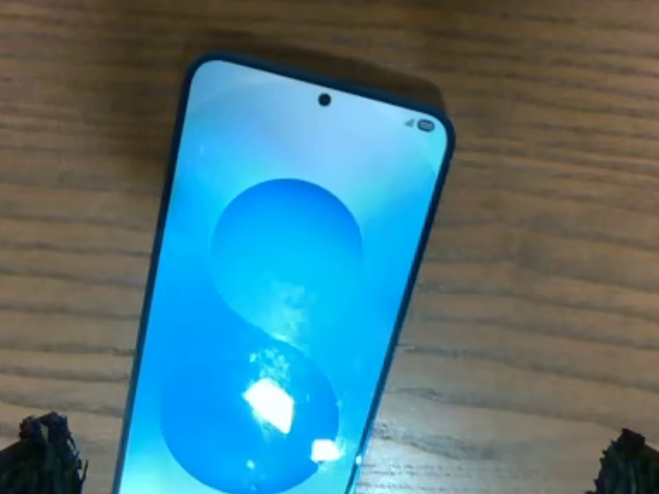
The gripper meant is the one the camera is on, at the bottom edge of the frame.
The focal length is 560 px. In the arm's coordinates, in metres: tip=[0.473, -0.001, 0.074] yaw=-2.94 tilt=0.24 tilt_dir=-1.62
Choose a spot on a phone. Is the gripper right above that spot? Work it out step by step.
Phone: at (307, 169)
Going straight down, the gripper lands at: (318, 334)
Gap right in the picture ≈ -0.004 m
Gap up in the picture ≈ 0.048 m
Picture right, in the arm's axes = (cos(yaw), sin(yaw)) = (cos(-2.94), sin(-2.94)) = (-0.980, -0.200)
Picture up, in the arm's axes = (-sin(yaw), cos(yaw)) = (0.200, -0.980)
Move = gap right × picture right + gap up × picture up = -0.004 × (-0.980, -0.200) + 0.048 × (0.200, -0.980) = (0.014, -0.046) m
Target = tip + move = (0.473, -0.001) + (0.014, -0.046) = (0.487, -0.047) m
Length of the move = √(0.014² + (-0.046)²) = 0.048 m
Lined up (within 0.02 m)? 0.048 ≥ 0.02, so no
